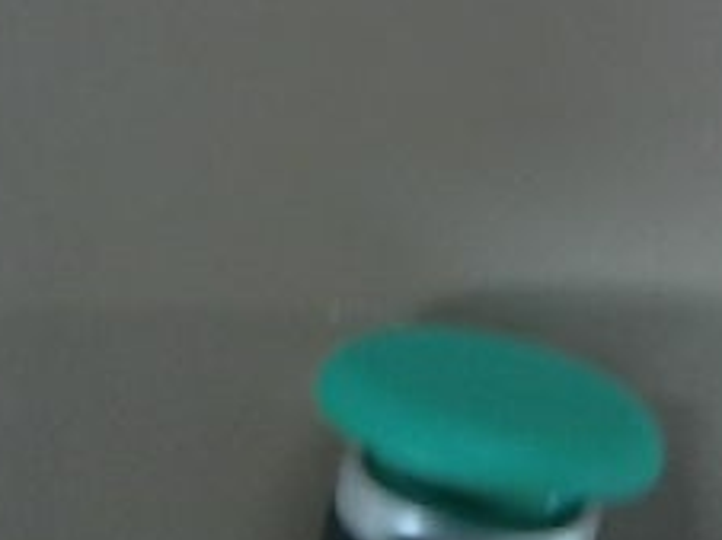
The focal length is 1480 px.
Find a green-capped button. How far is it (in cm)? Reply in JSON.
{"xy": [496, 423], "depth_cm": 17.7}
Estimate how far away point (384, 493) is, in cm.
17.5
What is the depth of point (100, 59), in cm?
17.8
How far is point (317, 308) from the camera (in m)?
0.185
